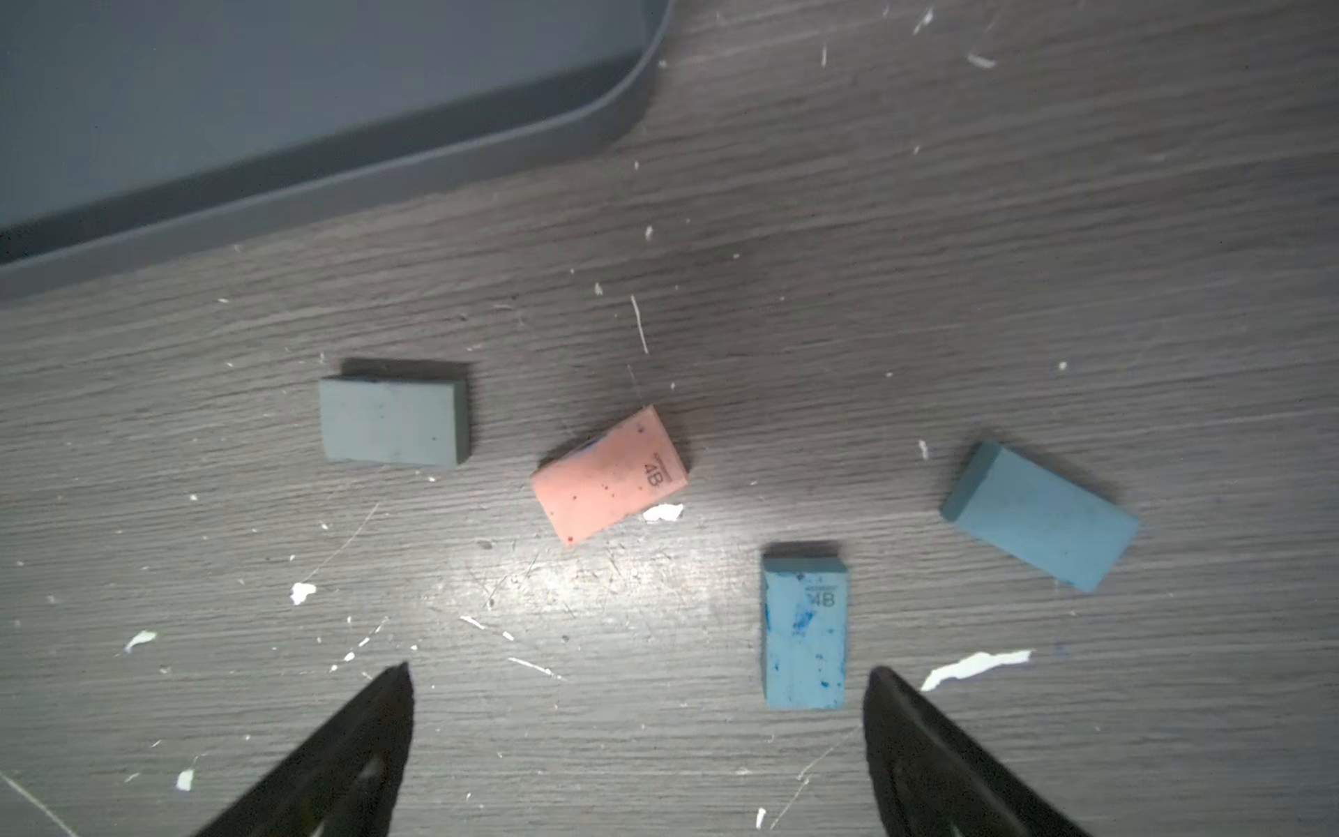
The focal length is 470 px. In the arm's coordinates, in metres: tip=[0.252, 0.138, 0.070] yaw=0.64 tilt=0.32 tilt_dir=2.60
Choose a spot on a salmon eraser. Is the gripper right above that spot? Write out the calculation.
Salmon eraser: pixel (625, 469)
Going straight down, the gripper lands at: (675, 552)
Gap right in the picture ≈ -0.014 m
Gap up in the picture ≈ 0.029 m
Picture right, in the arm's axes = (cos(yaw), sin(yaw)) = (cos(0.64), sin(0.64)) = (0.802, 0.597)
Picture up, in the arm's axes = (-sin(yaw), cos(yaw)) = (-0.597, 0.802)
Move = gap right × picture right + gap up × picture up = -0.014 × (0.802, 0.597) + 0.029 × (-0.597, 0.802) = (-0.029, 0.015) m
New position = tip + move = (0.252, 0.138) + (-0.029, 0.015) = (0.223, 0.153) m
Length of the move = √((-0.029)² + 0.015²) = 0.033 m
Lined up (within 0.02 m)? 0.033 ≥ 0.02, so no
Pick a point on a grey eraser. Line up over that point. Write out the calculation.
Grey eraser: pixel (388, 423)
Going straight down, the gripper lands at: (675, 552)
Gap right in the picture ≈ -0.090 m
Gap up in the picture ≈ 0.040 m
Picture right, in the arm's axes = (cos(yaw), sin(yaw)) = (cos(0.64), sin(0.64)) = (0.802, 0.597)
Picture up, in the arm's axes = (-sin(yaw), cos(yaw)) = (-0.597, 0.802)
Move = gap right × picture right + gap up × picture up = -0.090 × (0.802, 0.597) + 0.040 × (-0.597, 0.802) = (-0.096, -0.022) m
New position = tip + move = (0.252, 0.138) + (-0.096, -0.022) = (0.156, 0.116) m
Length of the move = √((-0.096)² + (-0.022)²) = 0.098 m
Lined up to begin with (within 0.02 m)? 0.098 ≥ 0.02, so no
